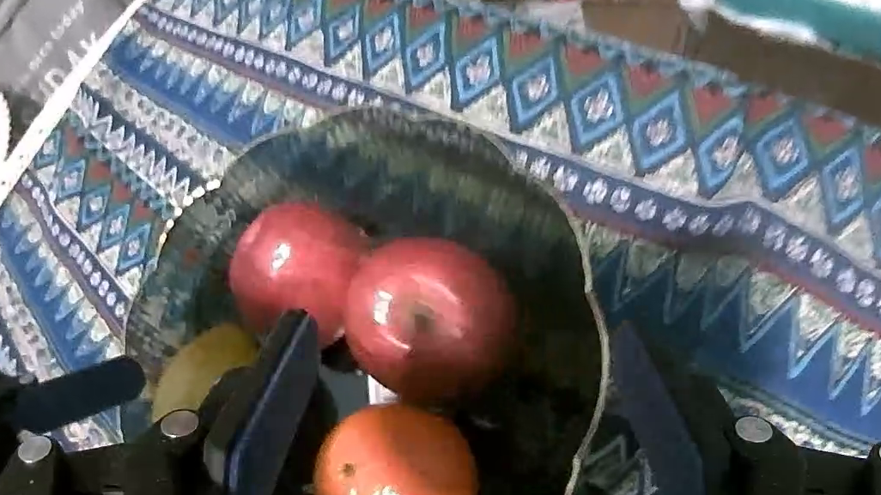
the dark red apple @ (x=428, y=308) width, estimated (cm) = 6.9
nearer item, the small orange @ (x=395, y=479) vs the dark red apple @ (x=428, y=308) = small orange
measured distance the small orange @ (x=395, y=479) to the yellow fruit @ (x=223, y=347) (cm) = 11.3
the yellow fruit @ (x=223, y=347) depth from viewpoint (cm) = 22.9
